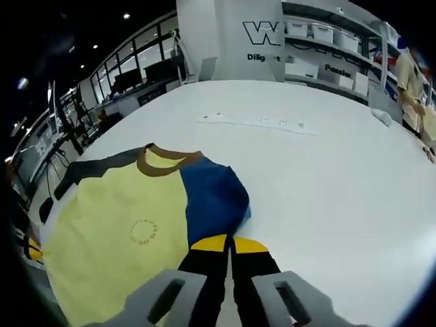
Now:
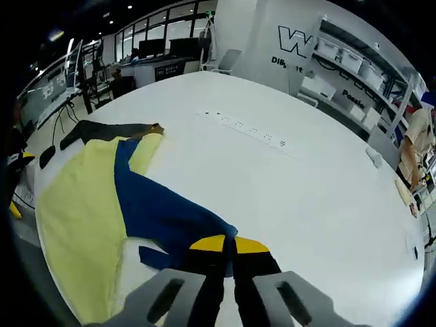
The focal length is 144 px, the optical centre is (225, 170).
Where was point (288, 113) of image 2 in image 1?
[205, 111]
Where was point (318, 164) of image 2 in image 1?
[222, 153]
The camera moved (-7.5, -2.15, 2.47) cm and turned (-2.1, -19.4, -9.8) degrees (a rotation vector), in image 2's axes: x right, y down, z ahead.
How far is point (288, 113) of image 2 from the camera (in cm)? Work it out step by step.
Match in image 1: (205, 111)
Lens distortion: too large to triangulate
Estimated depth ~ 36.1 cm
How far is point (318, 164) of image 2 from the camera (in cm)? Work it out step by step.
Match in image 1: (222, 153)
Lens distortion: too large to triangulate
Estimated depth ~ 20.8 cm
